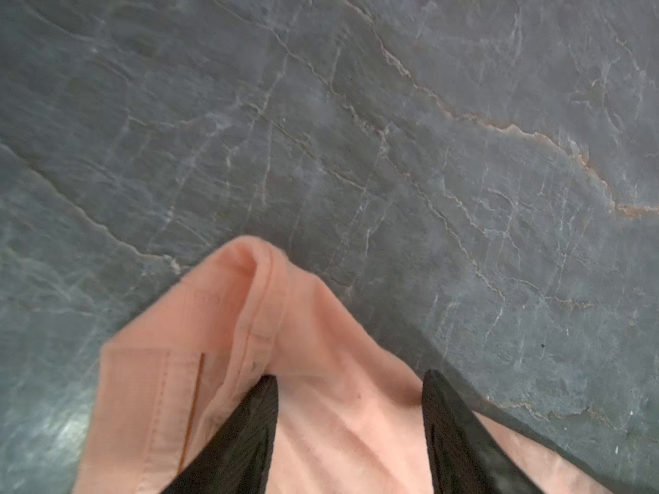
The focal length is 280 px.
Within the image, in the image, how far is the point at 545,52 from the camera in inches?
4.98

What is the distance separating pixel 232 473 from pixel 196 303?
0.044 m

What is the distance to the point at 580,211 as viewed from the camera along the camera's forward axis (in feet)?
0.466

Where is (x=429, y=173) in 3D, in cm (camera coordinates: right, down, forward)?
(4.3, -2.9, 11.3)

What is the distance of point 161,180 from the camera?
0.087m

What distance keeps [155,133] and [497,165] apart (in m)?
0.136

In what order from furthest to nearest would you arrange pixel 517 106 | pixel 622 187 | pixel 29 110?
pixel 622 187 > pixel 517 106 > pixel 29 110

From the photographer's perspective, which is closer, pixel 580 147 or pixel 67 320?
pixel 67 320

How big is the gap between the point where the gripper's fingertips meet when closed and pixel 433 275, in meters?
0.057

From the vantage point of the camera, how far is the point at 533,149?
129mm

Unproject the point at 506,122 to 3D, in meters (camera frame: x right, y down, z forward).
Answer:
(0.084, -0.055, 0.123)

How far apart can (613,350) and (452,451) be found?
0.172m

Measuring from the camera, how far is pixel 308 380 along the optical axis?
10.1 cm

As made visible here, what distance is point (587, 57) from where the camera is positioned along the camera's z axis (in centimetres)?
13.5

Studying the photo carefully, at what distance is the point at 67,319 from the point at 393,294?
0.339 ft

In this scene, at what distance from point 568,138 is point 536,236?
5.3cm

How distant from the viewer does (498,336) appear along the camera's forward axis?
13.1 cm

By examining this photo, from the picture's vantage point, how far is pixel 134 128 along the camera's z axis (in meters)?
0.084

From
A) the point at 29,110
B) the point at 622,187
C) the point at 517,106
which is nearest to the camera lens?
the point at 29,110

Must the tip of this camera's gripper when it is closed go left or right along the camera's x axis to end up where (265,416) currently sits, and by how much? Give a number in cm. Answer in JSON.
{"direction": "left", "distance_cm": 2.5}

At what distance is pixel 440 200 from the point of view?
11.6cm

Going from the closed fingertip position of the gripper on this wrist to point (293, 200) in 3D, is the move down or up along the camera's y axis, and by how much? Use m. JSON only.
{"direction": "up", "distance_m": 0.062}

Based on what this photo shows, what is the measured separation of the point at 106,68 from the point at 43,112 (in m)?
0.019

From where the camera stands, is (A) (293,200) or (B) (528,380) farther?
(B) (528,380)

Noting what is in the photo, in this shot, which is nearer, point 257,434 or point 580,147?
point 257,434

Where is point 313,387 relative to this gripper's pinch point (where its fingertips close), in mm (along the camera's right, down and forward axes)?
(-12, 0, 6)

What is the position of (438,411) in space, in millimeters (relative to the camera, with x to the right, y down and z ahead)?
(31, 44, 79)
